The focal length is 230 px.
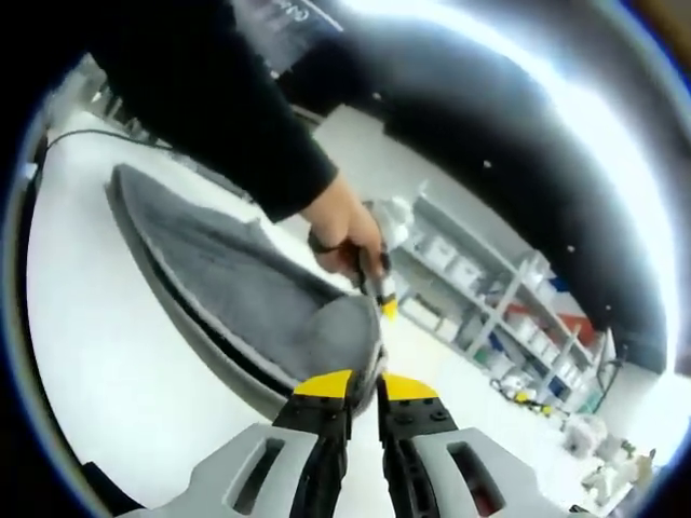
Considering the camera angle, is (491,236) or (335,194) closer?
(335,194)

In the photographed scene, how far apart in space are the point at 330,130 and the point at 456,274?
8.988 ft

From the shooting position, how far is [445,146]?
274.0 centimetres

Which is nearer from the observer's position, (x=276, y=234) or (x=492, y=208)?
(x=276, y=234)

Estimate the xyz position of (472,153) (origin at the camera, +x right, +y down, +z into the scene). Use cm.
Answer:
(151.8, -156.0, 252.9)

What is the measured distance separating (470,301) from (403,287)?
1226 millimetres

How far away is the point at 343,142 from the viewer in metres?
3.043

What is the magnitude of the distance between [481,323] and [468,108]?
9.751 feet

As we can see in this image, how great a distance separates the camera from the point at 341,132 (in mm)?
3027

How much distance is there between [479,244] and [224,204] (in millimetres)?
2622

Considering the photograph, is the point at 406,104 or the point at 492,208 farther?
the point at 492,208

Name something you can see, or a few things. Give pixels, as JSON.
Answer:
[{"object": "white desk", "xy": [108, 378]}, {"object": "grey towel", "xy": [243, 297]}]

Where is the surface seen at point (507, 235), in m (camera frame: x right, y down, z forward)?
(2.360, -0.537, 3.068)

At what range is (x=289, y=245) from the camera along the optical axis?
72.6cm

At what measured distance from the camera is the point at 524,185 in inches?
89.85

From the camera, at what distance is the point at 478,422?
0.789 feet

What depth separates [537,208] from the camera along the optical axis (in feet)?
7.923

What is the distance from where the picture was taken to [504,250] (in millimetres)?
3086
